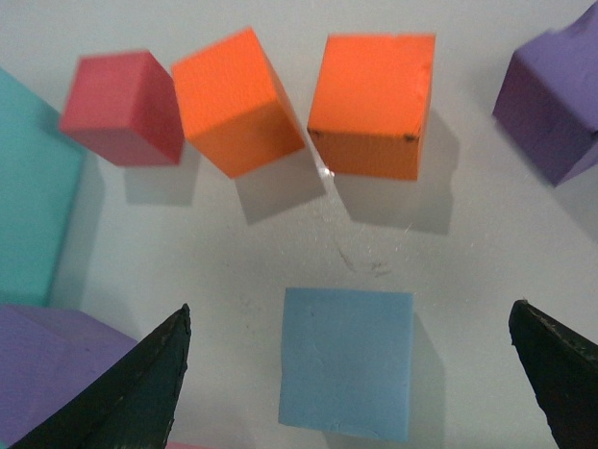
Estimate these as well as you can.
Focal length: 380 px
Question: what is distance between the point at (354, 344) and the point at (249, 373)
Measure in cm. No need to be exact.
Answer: The point at (249, 373) lies at a distance from the point at (354, 344) of about 10 centimeters.

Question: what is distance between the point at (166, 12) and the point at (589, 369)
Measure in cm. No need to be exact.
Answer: The point at (589, 369) lies at a distance from the point at (166, 12) of about 39 centimeters.

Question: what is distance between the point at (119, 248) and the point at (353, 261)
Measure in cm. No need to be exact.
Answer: The point at (353, 261) lies at a distance from the point at (119, 248) of about 18 centimeters.

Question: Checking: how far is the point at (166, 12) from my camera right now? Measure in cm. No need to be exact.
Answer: Seen from the camera, the point at (166, 12) lies at a depth of 35 centimeters.

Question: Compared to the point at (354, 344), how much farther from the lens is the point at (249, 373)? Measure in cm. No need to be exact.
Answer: Taking the point at (354, 344) as the reference, the point at (249, 373) is farther away by 8 centimeters.

